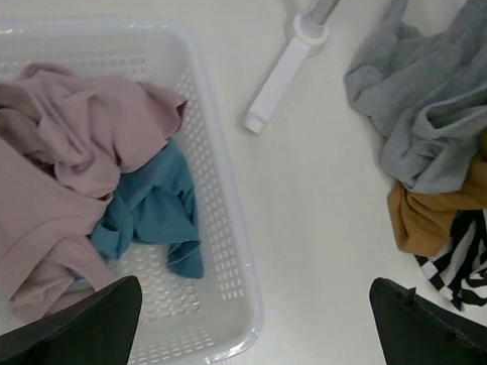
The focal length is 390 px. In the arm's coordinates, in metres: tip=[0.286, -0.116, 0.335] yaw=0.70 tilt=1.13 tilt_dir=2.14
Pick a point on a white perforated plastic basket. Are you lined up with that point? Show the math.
White perforated plastic basket: pixel (198, 324)
Going straight down, the gripper lands at: (183, 312)
Offset right in the image ≈ 0.015 m
Offset up in the image ≈ -0.012 m
Image right, in the arm's axes = (cos(yaw), sin(yaw)) = (cos(0.70), sin(0.70)) = (0.765, 0.644)
Image up, in the arm's axes = (-sin(yaw), cos(yaw)) = (-0.644, 0.765)
Move = offset right × image right + offset up × image up = 0.015 × (0.765, 0.644) + (-0.012) × (-0.644, 0.765) = (0.019, 0.000) m
Target = tip + move = (0.286, -0.116) + (0.019, 0.000) = (0.305, -0.116) m
Length of the move = √(0.019² + 0.000²) = 0.019 m
Lined up (within 0.02 m)? 0.019 < 0.02, so yes
